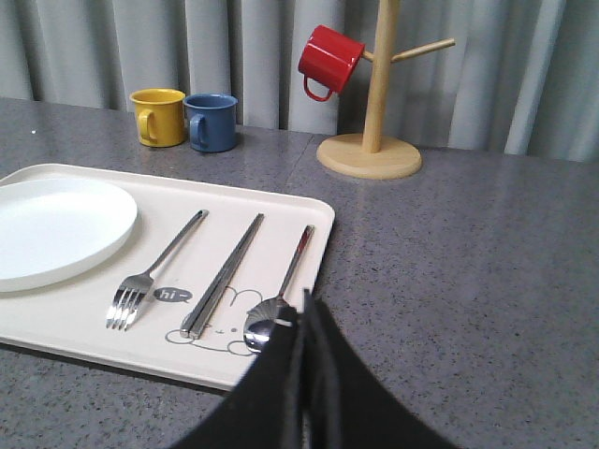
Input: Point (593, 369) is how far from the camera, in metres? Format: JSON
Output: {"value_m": 0.329}
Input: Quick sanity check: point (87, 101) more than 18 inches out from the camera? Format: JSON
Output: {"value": true}
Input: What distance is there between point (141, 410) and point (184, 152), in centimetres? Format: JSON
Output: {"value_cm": 42.2}
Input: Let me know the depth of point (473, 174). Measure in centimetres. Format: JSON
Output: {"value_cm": 62.7}
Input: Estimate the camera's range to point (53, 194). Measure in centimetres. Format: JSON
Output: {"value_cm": 49.9}
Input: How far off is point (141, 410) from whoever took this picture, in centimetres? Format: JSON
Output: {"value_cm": 28.5}
